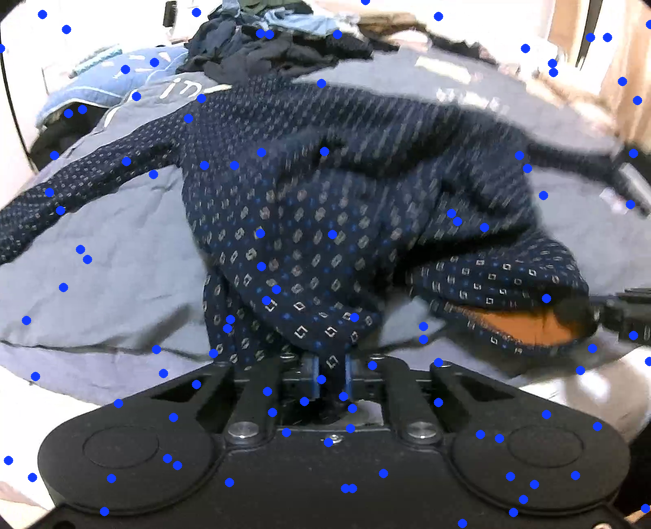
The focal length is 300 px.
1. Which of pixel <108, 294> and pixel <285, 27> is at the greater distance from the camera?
pixel <285, 27>
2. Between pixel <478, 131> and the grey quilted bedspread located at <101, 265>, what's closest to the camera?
the grey quilted bedspread located at <101, 265>
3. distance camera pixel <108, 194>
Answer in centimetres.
25.3 cm
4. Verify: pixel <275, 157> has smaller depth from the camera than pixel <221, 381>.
no
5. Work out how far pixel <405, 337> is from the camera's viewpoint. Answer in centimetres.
19.1 cm
